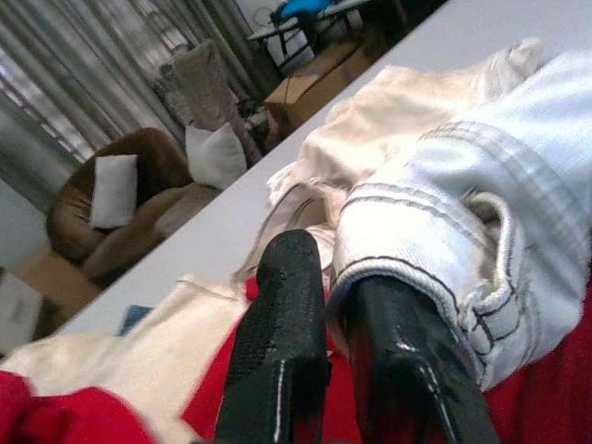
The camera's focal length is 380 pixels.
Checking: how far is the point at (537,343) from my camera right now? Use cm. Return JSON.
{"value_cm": 9.5}
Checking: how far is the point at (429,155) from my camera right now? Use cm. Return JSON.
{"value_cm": 11.2}
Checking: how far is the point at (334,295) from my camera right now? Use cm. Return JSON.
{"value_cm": 7.9}
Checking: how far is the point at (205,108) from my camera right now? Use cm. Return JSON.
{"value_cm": 113.3}
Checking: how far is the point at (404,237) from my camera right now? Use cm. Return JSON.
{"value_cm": 8.1}
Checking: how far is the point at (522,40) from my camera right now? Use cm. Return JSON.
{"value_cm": 42.8}
